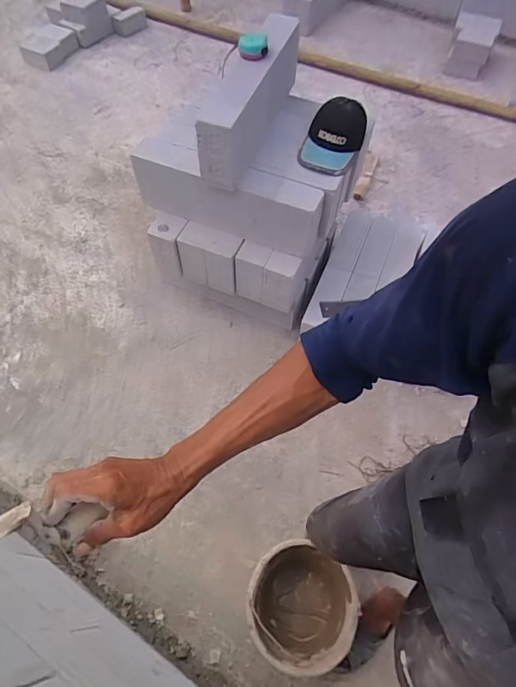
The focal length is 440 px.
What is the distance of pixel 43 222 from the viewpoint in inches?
84.11

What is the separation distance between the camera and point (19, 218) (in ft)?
7.025

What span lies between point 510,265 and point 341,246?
1589 mm

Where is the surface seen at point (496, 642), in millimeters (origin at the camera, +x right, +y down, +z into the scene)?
(227, 285, 418)

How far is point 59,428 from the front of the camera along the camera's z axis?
1563mm

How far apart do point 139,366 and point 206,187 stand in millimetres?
732

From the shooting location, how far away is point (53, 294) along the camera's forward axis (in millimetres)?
1882

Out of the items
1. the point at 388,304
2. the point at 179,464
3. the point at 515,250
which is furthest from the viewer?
the point at 179,464

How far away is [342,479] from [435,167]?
182.3cm

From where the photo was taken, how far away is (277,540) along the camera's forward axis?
4.495 ft

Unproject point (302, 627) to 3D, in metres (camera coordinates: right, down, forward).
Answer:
(0.127, 0.801, 1.236)

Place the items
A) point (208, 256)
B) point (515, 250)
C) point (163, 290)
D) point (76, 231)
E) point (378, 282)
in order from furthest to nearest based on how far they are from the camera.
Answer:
point (76, 231) → point (163, 290) → point (378, 282) → point (208, 256) → point (515, 250)

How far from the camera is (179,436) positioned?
1.531 m

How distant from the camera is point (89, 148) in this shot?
2480mm

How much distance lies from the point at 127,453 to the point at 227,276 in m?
0.703

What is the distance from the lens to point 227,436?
1.506ft

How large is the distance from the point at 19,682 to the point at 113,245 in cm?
176.1

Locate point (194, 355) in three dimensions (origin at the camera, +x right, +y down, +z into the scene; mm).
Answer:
(-247, 47, 1709)

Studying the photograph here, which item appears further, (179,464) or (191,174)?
(191,174)

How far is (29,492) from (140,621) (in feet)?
1.786

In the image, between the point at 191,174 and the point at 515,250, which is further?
the point at 191,174

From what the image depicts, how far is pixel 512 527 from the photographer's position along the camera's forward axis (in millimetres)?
310

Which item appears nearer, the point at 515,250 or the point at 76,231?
the point at 515,250
